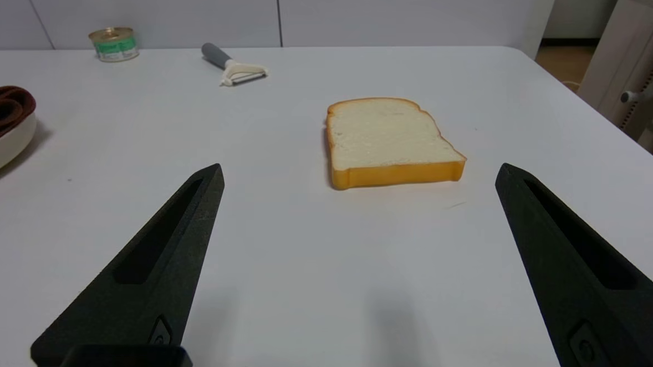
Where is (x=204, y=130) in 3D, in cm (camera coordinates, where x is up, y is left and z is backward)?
(5.7, 13.2, -39.2)

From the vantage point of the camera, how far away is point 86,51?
631 millimetres

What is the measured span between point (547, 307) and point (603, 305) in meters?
0.022

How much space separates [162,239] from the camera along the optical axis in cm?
9.3

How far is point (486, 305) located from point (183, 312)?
0.606ft

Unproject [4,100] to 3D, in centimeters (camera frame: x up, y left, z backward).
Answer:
(8.0, 31.0, -34.8)

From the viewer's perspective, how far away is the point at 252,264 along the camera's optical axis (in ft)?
0.790

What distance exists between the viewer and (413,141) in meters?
0.321

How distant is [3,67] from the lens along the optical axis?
56.5cm

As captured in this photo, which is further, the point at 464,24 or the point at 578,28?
the point at 578,28

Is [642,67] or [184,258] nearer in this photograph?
[184,258]

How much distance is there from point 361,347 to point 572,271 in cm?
13.6

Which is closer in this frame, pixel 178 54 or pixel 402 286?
pixel 402 286

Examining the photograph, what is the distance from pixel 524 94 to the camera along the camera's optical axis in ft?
1.503

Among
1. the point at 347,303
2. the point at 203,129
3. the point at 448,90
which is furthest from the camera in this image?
the point at 448,90

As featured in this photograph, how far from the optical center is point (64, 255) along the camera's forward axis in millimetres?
249

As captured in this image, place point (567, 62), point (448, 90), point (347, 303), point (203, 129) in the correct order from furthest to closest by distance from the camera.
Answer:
point (567, 62)
point (448, 90)
point (203, 129)
point (347, 303)

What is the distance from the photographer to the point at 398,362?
18.7cm

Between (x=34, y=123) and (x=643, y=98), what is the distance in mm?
1396

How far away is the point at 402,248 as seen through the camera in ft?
0.822

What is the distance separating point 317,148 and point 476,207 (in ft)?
0.515

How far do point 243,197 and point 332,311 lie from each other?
0.424 feet

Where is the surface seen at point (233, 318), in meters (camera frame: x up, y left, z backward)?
(-0.079, 0.055, -0.209)
